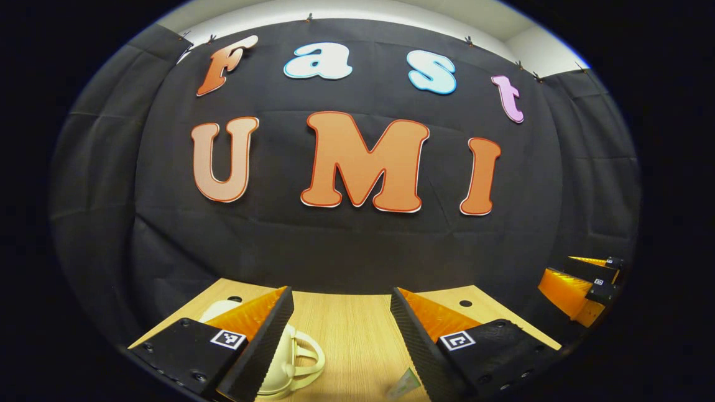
<question>What's the depth of pixel (226, 235) in this frame?
A. 11.8 inches
B. 24.0 inches</question>
<answer>B.</answer>
<question>How far do you reckon pixel (475, 202) is from pixel (249, 151)?
A. 46.9 inches
B. 13.0 inches
C. 30.6 inches
D. 19.9 inches</question>
<answer>C.</answer>
<question>Straight-line distance, pixel (466, 205) to pixel (382, 307)?
A. 20.8 inches
B. 39.5 inches</question>
<answer>A.</answer>
<question>Give an estimate of the distance between pixel (211, 210) and pixel (226, 235).
A. 7.8 inches
B. 4.6 inches</question>
<answer>B.</answer>
<question>Is pixel (466, 205) more than 30 inches from where the picture was taken?
A. Yes
B. No</question>
<answer>B.</answer>
<question>what depth is pixel (475, 202) at
A. 23.5 inches
B. 36.0 inches</question>
<answer>A.</answer>
<question>Pixel (352, 268) vs pixel (249, 151): is the first one nearer the camera?
A. No
B. Yes</question>
<answer>A.</answer>
